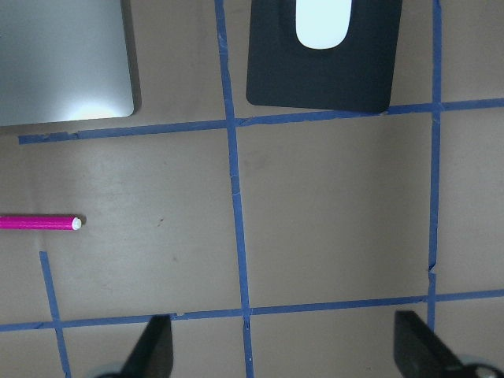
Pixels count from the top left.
Question: How much farther forward along the gripper's axis is the pen located at column 40, row 223 than the fingertips?
Answer: About 10.6 inches

Question: how far left or right do the fingers have to go to be in line with the pen located at column 40, row 223
Answer: Left by 10.5 inches

